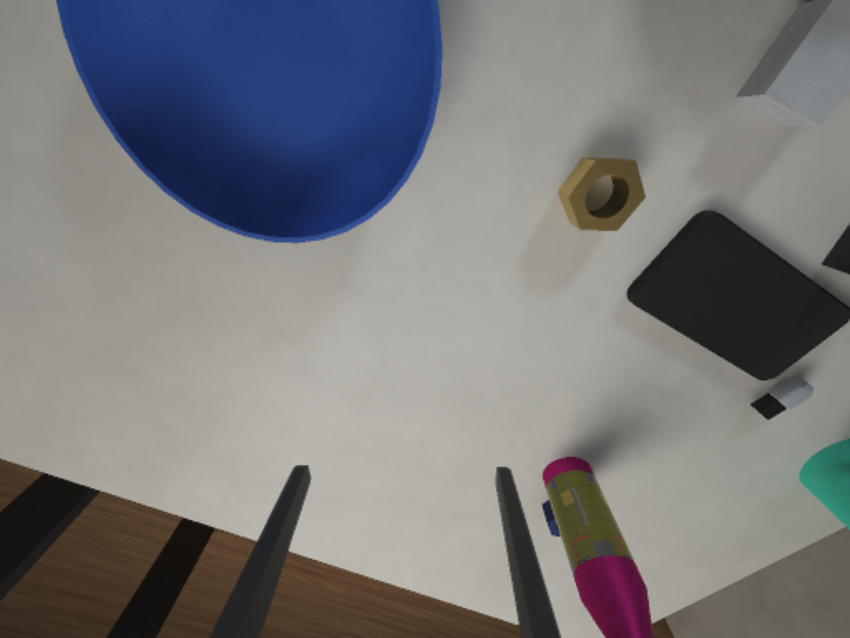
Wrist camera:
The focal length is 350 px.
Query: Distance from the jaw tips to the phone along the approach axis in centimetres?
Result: ~13.7 centimeters
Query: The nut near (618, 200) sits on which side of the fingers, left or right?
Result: right
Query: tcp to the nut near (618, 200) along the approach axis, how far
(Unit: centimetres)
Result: ~13.3 centimeters
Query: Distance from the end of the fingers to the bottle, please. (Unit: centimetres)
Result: ~22.0 centimeters
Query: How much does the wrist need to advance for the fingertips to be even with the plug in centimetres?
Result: ~13.3 centimeters
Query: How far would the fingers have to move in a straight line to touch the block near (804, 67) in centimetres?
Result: ~26.9 centimeters
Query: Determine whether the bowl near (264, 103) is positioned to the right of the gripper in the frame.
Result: no
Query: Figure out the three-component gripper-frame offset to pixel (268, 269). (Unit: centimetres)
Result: left 10.5 centimeters, up 2.7 centimeters and forward 14.5 centimeters
